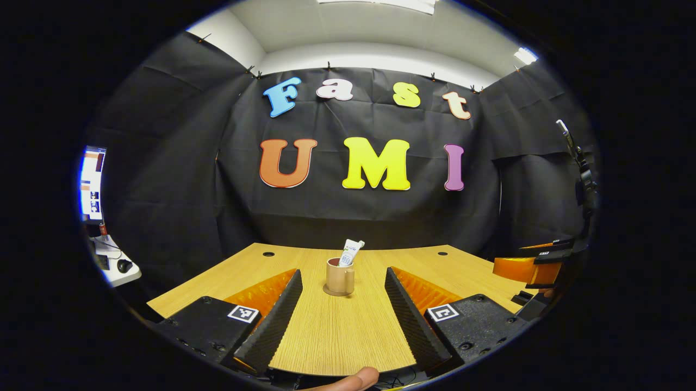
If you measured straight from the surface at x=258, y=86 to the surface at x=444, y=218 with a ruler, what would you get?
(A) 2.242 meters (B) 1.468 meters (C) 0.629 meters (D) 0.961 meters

B

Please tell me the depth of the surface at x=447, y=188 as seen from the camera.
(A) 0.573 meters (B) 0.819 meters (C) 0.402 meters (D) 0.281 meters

B

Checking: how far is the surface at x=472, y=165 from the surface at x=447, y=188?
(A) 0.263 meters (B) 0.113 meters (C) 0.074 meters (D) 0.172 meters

A

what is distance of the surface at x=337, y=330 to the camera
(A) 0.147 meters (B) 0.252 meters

B

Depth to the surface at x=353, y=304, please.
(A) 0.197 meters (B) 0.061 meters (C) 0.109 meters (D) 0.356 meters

D

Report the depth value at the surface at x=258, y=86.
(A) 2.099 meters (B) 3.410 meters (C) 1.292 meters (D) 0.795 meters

D

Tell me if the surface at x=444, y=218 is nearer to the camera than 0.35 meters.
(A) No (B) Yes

A

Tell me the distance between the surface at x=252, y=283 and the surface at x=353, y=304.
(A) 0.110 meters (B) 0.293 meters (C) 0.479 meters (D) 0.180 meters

B

